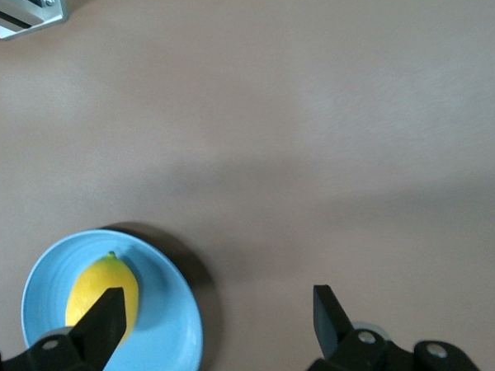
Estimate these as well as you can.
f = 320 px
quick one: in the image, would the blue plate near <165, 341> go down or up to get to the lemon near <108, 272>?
up
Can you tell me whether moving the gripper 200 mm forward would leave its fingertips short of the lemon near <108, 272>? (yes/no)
no
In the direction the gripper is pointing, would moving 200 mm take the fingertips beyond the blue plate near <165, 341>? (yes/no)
yes
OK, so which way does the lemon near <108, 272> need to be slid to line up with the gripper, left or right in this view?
right
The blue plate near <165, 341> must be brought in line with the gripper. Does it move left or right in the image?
right
